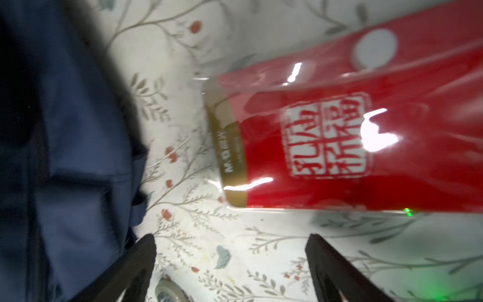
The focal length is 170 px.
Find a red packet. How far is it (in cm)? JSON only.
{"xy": [365, 131], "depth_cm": 7.3}
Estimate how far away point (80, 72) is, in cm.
10.8
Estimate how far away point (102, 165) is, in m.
0.117
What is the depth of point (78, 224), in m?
0.114
